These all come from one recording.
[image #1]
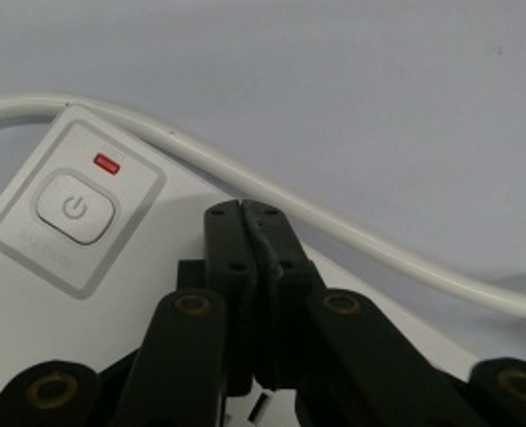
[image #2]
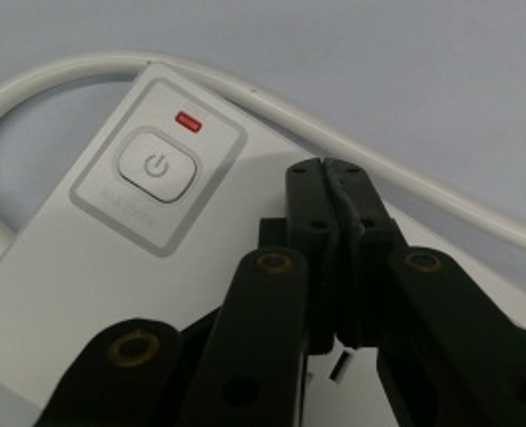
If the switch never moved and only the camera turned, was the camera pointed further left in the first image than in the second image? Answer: no
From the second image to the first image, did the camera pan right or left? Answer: right
